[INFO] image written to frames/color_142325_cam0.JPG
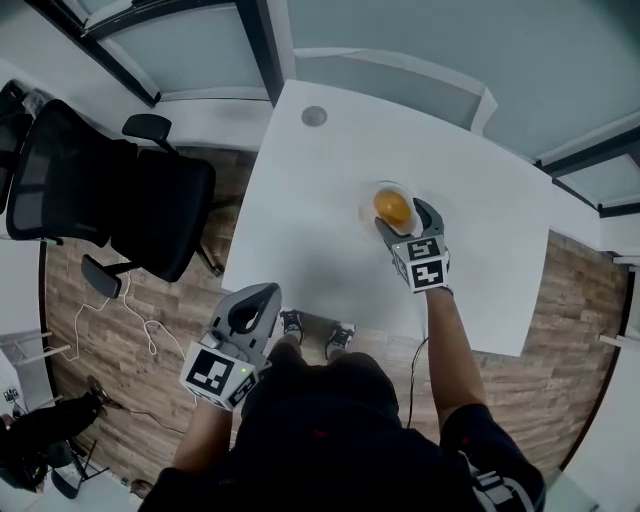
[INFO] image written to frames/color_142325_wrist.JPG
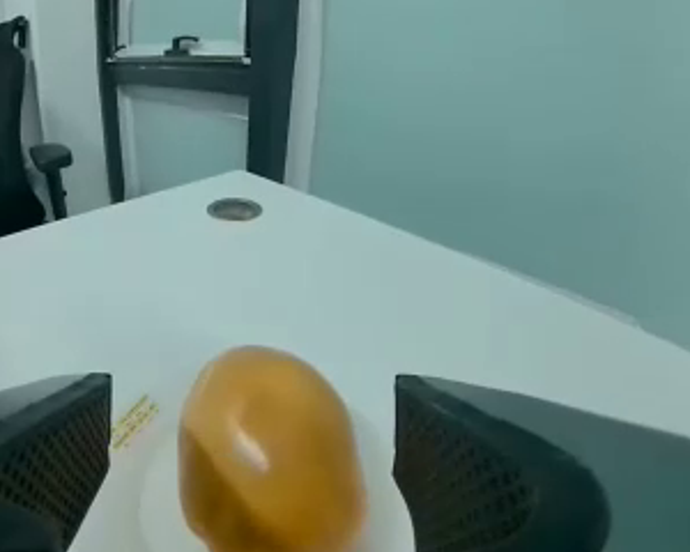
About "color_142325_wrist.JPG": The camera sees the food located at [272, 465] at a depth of 4.5 inches.
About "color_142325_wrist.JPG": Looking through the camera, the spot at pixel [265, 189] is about 18.7 inches away.
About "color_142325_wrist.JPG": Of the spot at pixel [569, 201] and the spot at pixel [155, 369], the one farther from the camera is the spot at pixel [569, 201].
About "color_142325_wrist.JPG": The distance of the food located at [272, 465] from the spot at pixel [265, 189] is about 16.4 inches.
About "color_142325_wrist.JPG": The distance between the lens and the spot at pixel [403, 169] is 32.2 inches.
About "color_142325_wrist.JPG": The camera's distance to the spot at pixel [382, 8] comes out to 25.7 inches.
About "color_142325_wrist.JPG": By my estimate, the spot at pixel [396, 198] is 34.0 inches from the camera.
